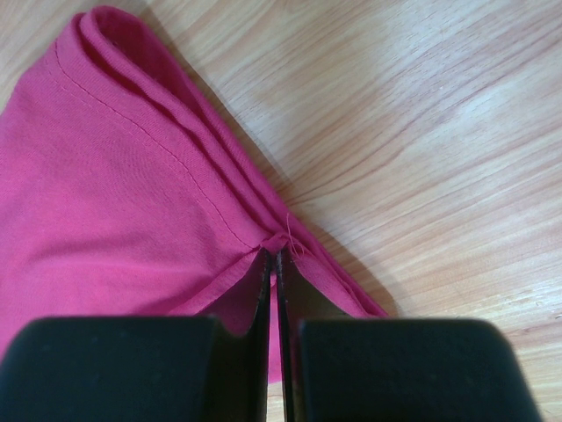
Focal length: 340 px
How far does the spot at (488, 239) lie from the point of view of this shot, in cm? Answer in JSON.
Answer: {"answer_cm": 13.7}
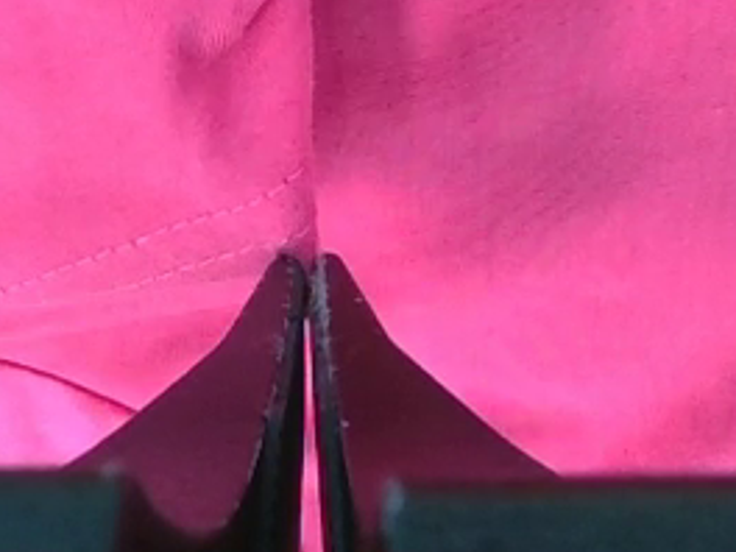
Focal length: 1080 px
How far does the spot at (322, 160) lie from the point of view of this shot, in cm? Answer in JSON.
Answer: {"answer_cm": 17.1}
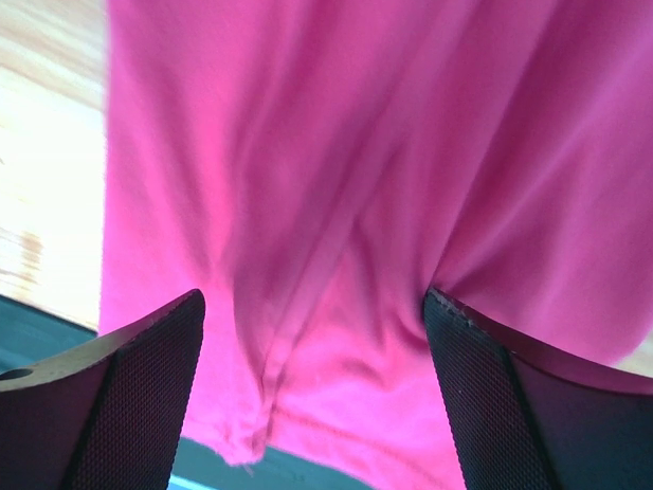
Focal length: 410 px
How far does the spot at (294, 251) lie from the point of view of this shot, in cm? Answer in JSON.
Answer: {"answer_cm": 14.5}
